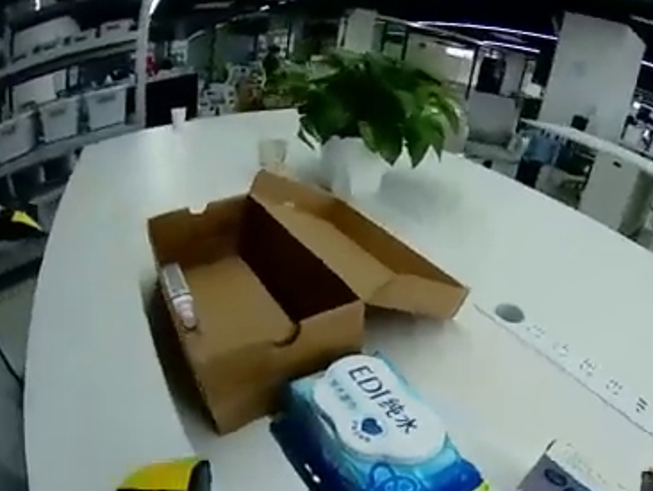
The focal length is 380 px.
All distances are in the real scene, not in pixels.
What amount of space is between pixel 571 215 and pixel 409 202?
0.449m

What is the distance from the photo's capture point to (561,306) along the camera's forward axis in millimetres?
467

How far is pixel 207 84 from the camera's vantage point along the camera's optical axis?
5789 millimetres

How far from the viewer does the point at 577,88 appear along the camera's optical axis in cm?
413.5

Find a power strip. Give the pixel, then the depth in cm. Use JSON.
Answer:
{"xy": [570, 350], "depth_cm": 38.2}

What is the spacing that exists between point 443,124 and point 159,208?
580mm

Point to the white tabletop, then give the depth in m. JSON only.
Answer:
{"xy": [623, 281], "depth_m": 0.539}

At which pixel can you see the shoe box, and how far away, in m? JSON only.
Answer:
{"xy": [257, 297], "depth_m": 0.467}

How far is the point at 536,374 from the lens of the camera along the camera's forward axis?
1.154 ft

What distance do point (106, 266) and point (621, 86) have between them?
5771 millimetres

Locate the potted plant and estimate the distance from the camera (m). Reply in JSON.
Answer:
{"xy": [364, 109], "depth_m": 0.669}

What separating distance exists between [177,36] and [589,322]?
7435mm

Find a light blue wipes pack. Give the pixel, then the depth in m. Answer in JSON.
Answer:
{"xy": [373, 449], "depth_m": 0.212}

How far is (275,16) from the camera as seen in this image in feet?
19.751

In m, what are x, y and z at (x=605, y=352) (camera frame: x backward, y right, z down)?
(-0.374, 0.356, 0.134)

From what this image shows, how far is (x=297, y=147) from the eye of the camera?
1.146 meters

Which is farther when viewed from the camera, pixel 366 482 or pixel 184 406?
pixel 184 406

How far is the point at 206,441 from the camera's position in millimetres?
287

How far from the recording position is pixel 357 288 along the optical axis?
337 mm

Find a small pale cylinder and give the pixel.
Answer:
(179, 295)

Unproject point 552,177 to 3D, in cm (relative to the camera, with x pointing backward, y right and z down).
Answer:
(-370.9, 251.6, -85.7)

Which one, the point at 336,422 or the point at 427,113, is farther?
the point at 427,113

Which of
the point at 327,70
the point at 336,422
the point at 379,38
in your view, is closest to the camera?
the point at 336,422
